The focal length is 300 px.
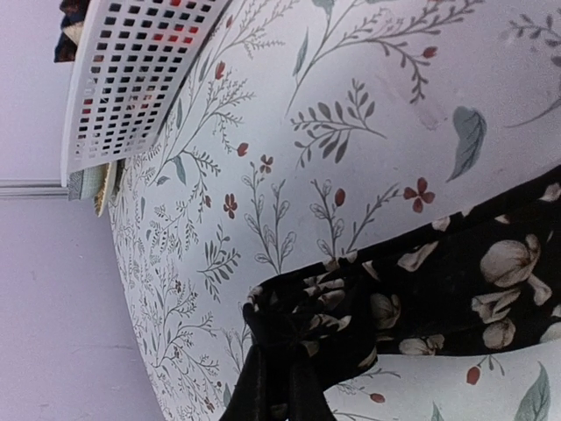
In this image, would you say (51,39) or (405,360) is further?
(51,39)

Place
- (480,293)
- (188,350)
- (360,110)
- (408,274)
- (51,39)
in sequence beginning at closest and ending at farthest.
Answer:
(480,293)
(408,274)
(360,110)
(188,350)
(51,39)

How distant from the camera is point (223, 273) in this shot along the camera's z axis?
0.695 feet

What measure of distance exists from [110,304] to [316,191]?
534 mm

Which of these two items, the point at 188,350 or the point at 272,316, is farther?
the point at 188,350

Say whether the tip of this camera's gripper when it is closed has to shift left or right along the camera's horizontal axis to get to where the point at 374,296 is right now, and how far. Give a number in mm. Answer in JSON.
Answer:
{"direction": "right", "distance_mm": 39}

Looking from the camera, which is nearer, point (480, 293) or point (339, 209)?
point (480, 293)

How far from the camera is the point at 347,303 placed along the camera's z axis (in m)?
0.101

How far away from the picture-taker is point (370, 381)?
0.398ft

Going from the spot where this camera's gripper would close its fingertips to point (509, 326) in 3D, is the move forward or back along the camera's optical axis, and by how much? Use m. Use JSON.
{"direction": "back", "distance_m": 0.021}

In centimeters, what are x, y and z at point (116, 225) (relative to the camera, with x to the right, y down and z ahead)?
(-29.6, 3.6, 49.4)

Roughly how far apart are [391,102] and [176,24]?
17.0cm

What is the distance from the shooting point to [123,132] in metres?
0.256

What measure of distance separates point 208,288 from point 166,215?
0.102m

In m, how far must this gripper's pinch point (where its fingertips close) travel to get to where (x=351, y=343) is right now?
0.026

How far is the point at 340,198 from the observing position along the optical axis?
0.135m

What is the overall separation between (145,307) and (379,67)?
15.78 inches

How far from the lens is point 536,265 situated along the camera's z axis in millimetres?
66

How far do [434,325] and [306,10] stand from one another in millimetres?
168

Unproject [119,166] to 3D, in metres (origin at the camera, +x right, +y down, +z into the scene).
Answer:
(-0.272, -0.069, 0.462)

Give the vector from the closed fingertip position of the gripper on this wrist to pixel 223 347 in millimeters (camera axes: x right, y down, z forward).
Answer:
(-43, 61, 125)

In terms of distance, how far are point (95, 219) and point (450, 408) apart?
0.680 m

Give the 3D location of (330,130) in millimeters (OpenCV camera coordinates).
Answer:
(25, -36, 138)

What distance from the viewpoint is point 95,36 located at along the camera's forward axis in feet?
0.486

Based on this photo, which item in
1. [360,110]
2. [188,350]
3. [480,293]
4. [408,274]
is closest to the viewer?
[480,293]

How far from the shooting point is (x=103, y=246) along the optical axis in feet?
1.823

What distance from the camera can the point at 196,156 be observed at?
239mm
